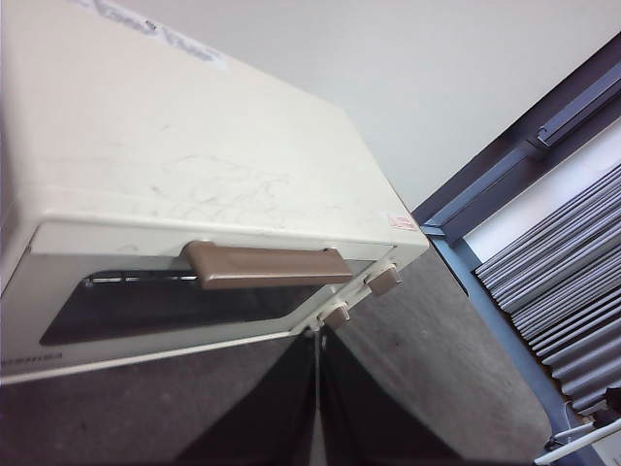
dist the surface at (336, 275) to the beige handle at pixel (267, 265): 0.066 metres
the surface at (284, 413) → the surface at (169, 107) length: 0.254 metres
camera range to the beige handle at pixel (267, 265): 0.272 metres
